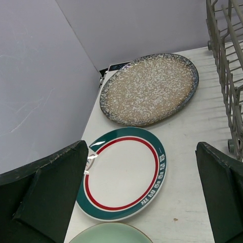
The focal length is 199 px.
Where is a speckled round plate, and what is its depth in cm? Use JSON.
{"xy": [149, 89], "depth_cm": 54.0}
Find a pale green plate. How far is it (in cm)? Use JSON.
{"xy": [108, 234], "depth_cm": 32.3}
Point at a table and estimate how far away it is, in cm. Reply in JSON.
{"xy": [202, 126], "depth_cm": 42.1}
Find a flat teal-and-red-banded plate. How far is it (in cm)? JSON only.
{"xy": [124, 175], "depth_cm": 39.7}
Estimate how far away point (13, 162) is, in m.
0.368
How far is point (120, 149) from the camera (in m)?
0.440
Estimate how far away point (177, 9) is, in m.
0.533
